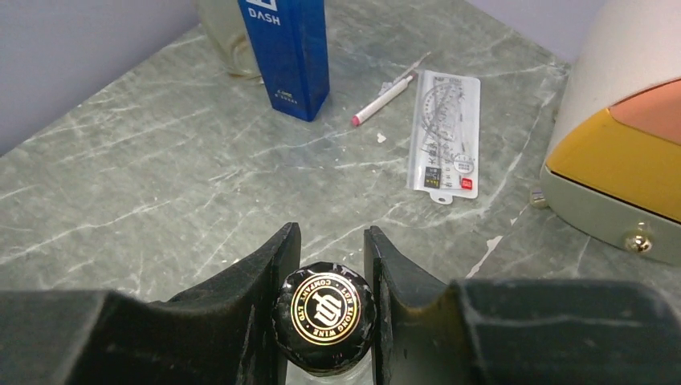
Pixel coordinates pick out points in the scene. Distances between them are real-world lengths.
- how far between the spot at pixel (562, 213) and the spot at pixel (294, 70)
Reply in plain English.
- 31.0 centimeters
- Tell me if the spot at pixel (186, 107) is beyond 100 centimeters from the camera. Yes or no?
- No
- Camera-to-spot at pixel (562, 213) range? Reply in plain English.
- That's 35.2 centimeters.
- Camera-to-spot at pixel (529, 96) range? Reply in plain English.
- Roughly 45.4 centimeters from the viewpoint.
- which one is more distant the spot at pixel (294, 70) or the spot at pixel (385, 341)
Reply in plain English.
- It would be the spot at pixel (294, 70).
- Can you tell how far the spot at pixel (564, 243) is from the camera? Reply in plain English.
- Approximately 38.0 centimeters.
